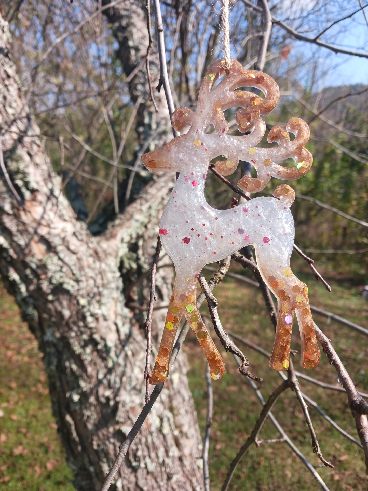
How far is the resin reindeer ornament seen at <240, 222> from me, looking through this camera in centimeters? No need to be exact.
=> 18 cm
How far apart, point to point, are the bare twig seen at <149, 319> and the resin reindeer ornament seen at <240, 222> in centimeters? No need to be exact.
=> 6 cm
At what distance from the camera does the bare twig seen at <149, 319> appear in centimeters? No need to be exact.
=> 15 cm
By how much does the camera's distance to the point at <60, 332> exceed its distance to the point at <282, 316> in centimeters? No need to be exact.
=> 9 cm
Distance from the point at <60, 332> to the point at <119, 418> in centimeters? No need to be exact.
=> 7 cm
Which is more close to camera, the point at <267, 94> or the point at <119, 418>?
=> the point at <267, 94>
